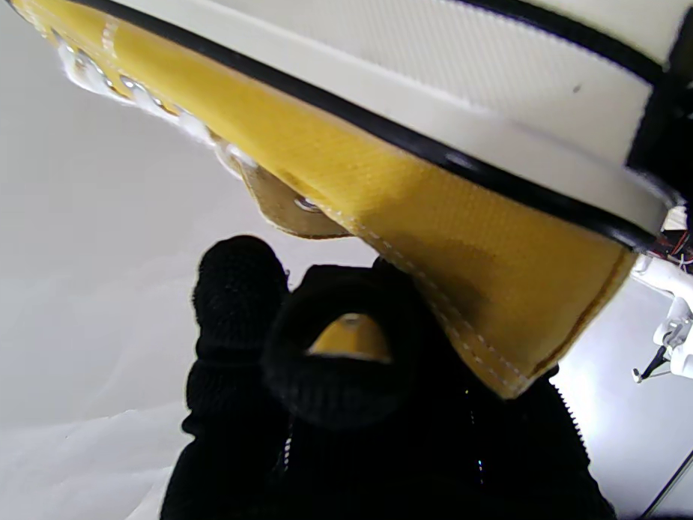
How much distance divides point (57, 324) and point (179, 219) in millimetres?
108

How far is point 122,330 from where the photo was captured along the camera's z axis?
34.4 centimetres

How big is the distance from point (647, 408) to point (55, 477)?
2867mm

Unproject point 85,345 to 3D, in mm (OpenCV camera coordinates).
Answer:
(-192, 64, 328)

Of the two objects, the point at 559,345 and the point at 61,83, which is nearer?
the point at 559,345

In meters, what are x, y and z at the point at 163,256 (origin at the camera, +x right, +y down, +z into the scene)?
(-0.143, -0.003, 0.343)

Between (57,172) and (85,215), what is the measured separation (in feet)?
0.105

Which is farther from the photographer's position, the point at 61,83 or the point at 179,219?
the point at 179,219

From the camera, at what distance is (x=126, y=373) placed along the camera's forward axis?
1.187ft

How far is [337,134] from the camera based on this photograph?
0.067m

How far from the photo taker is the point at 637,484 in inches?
93.24

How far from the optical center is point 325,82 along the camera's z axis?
0.214ft

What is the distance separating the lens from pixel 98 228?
11.87 inches

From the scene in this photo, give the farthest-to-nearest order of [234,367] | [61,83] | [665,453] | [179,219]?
[665,453] > [179,219] > [61,83] > [234,367]

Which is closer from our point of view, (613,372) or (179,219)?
(179,219)

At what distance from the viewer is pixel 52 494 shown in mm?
355

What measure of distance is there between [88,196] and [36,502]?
0.249 meters

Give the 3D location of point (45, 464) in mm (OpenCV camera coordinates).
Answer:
(-228, 156, 340)

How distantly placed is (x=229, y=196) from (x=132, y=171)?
8.1 cm

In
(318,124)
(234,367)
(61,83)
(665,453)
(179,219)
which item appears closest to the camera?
(318,124)

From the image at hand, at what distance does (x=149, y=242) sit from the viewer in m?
0.330

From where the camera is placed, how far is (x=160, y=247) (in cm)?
33.8

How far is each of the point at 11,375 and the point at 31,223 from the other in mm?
108
